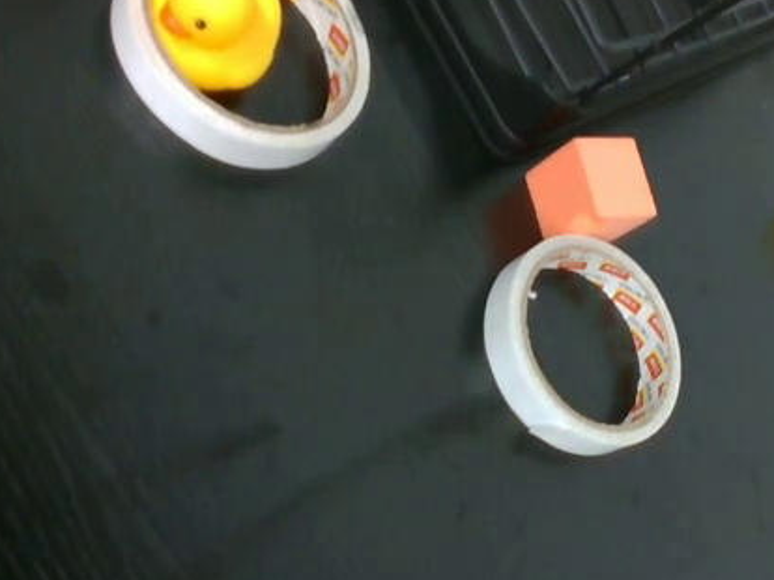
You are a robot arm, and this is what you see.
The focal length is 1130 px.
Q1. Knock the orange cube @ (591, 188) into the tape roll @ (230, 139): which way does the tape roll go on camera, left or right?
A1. left

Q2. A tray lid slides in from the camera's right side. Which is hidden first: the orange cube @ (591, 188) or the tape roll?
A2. the orange cube

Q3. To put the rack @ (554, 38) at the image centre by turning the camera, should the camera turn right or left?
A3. right

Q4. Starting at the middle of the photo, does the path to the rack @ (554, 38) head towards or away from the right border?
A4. towards

